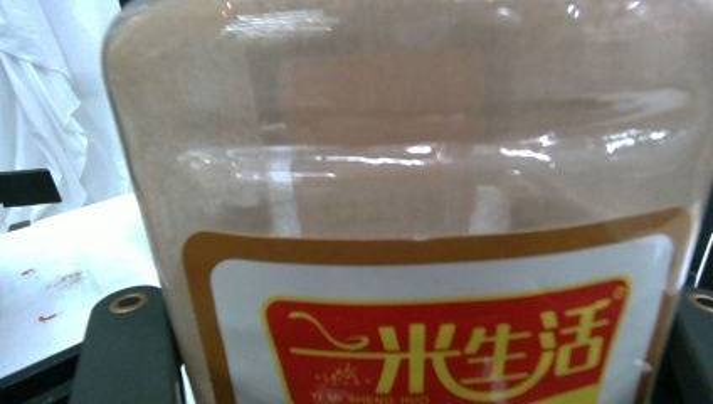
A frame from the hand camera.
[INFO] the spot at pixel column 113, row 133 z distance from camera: 1.56 meters.
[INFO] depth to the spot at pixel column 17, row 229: 0.42 meters.
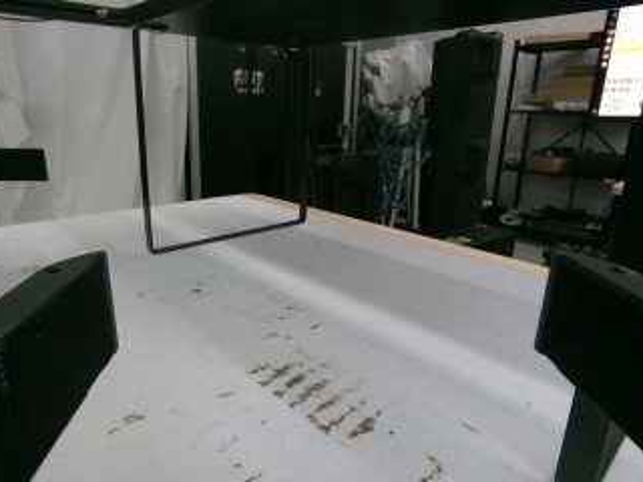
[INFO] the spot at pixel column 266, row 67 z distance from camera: 2.13 meters.
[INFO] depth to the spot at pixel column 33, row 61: 1.49 meters.
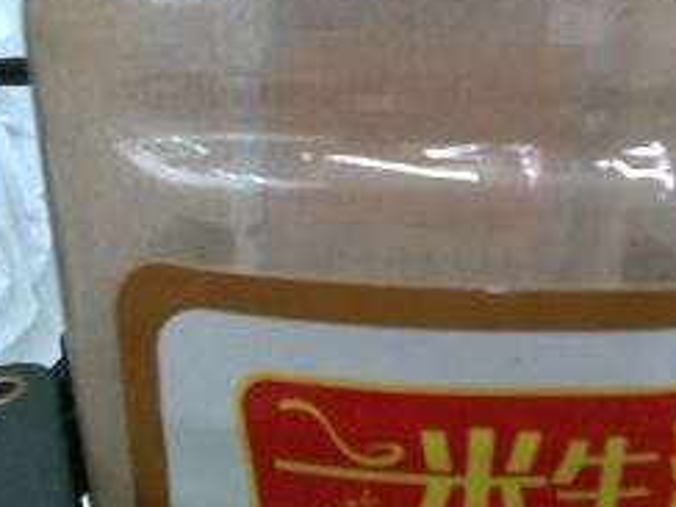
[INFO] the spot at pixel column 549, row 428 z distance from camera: 0.05 meters.
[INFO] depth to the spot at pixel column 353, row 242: 0.05 meters.
